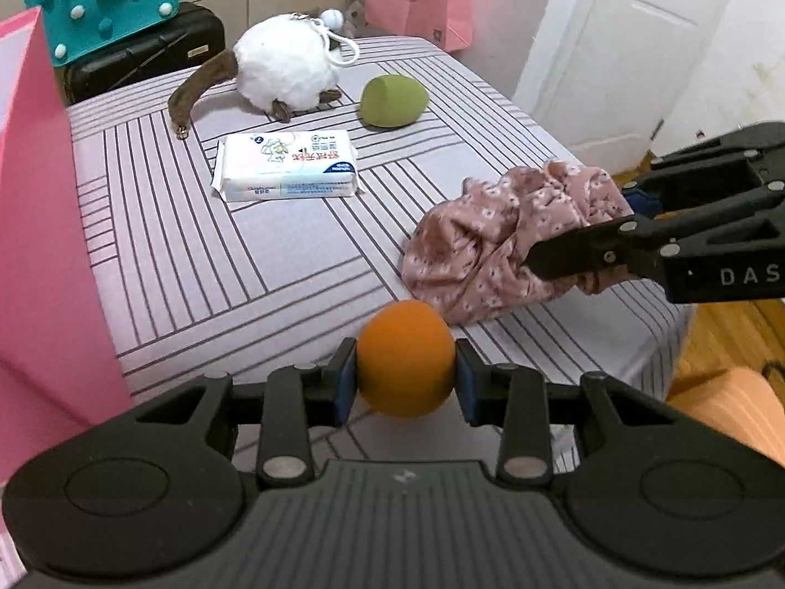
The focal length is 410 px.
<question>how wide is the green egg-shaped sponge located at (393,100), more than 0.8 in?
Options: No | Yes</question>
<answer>Yes</answer>
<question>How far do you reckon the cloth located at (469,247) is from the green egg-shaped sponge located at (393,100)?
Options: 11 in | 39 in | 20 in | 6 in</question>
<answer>6 in</answer>
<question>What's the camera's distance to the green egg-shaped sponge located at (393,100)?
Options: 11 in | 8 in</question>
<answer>11 in</answer>
